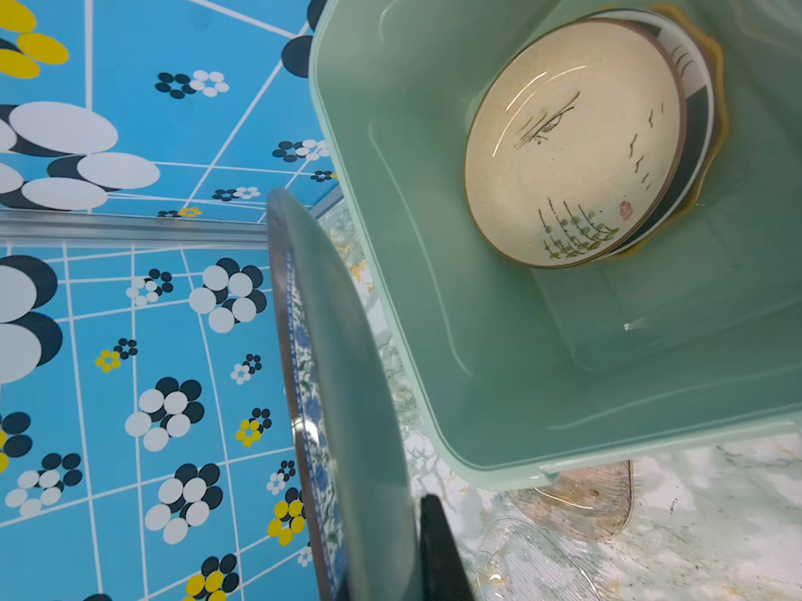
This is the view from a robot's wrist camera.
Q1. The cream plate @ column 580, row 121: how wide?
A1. 17.2 cm

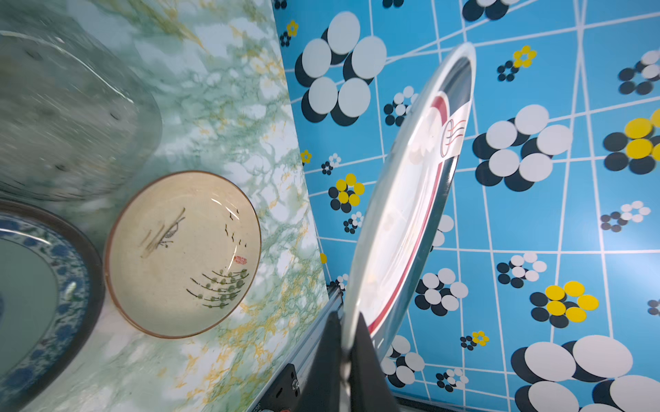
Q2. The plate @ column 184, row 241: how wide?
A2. 17.0 cm

